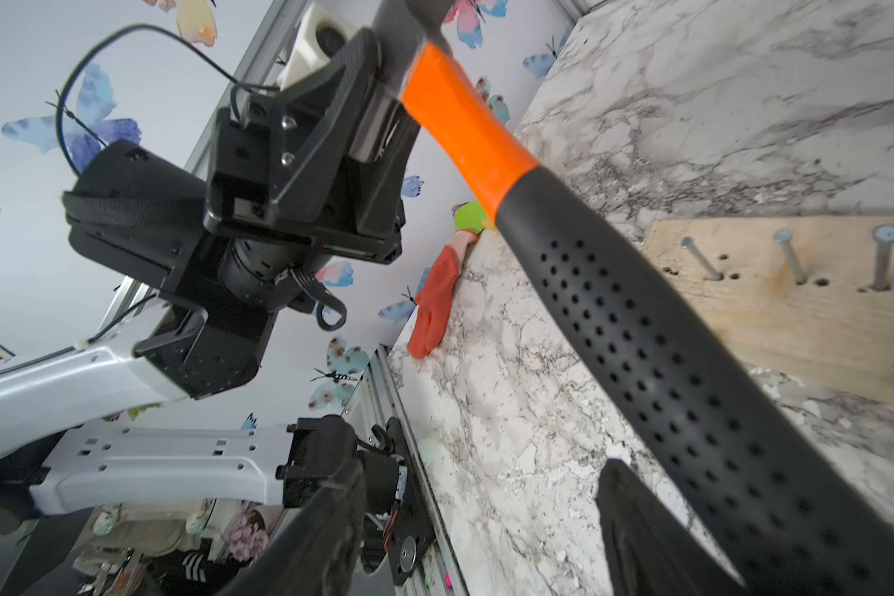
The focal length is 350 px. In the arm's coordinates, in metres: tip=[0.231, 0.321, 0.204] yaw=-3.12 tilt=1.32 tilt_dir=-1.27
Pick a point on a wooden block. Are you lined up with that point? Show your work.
Wooden block: pixel (875, 344)
Where the gripper would land if it went straight down: (744, 554)
Error right in the picture ≈ 0.099 m
Error up in the picture ≈ 0.065 m
Picture right, in the arm's axes = (cos(yaw), sin(yaw)) = (cos(-3.12), sin(-3.12)) = (-1.000, -0.022)
Picture up, in the arm's axes = (-sin(yaw), cos(yaw)) = (0.022, -1.000)
Move = error right × picture right + error up × picture up = 0.099 × (-1.000, -0.022) + 0.065 × (0.022, -1.000) = (-0.098, -0.067) m
Target = tip + move = (0.231, 0.321) + (-0.098, -0.067) = (0.133, 0.254) m
Length of the move = √((-0.098)² + (-0.067)²) = 0.119 m
Lined up (within 0.02 m)? 0.119 ≥ 0.02, so no
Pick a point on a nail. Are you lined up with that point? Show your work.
Nail: pixel (687, 240)
Where the gripper would land if it went straight down: (744, 554)
Error right in the picture ≈ 0.059 m, ignoring height (the point only appears left of the landing spot because of the viewpoint)
Error up in the picture ≈ 0.130 m
Picture right, in the arm's axes = (cos(yaw), sin(yaw)) = (cos(-3.12), sin(-3.12)) = (-1.000, -0.022)
Picture up, in the arm's axes = (-sin(yaw), cos(yaw)) = (0.022, -1.000)
Move = error right × picture right + error up × picture up = 0.059 × (-1.000, -0.022) + 0.130 × (0.022, -1.000) = (-0.056, -0.131) m
Target = tip + move = (0.231, 0.321) + (-0.056, -0.131) = (0.175, 0.190) m
Length of the move = √((-0.056)² + (-0.131)²) = 0.142 m
Lined up (within 0.02 m)? 0.142 ≥ 0.02, so no
